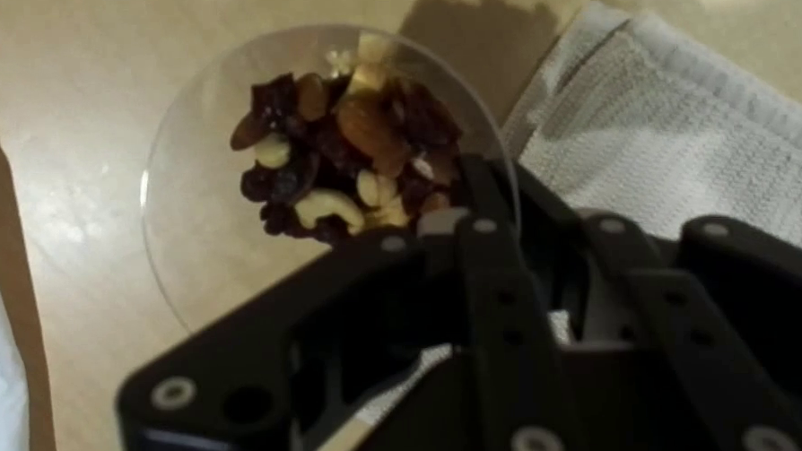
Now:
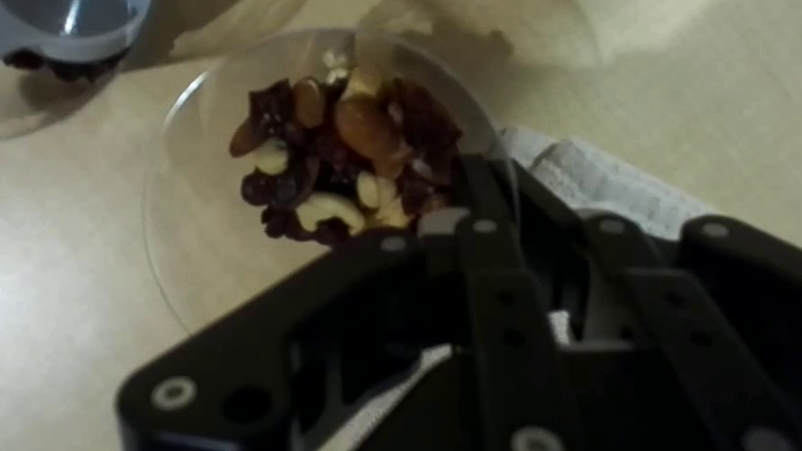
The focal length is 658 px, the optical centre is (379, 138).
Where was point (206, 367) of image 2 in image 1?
on the gripper
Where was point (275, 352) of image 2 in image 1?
on the gripper
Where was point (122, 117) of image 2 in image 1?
out of view
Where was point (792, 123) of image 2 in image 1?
out of view
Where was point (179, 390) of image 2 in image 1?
on the gripper
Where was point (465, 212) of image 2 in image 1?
on the gripper
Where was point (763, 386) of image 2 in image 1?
on the gripper
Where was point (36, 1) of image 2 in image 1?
out of view
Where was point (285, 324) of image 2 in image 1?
on the gripper
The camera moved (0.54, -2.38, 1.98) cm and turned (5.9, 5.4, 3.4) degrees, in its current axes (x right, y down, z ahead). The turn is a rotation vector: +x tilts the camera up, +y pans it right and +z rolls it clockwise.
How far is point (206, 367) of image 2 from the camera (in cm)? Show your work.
In image 1: it moves with the camera, so can't triangulate
Depth by eye ≈ 8.9 cm
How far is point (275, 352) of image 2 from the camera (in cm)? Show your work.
In image 1: it moves with the camera, so can't triangulate
Depth by eye ≈ 9.2 cm
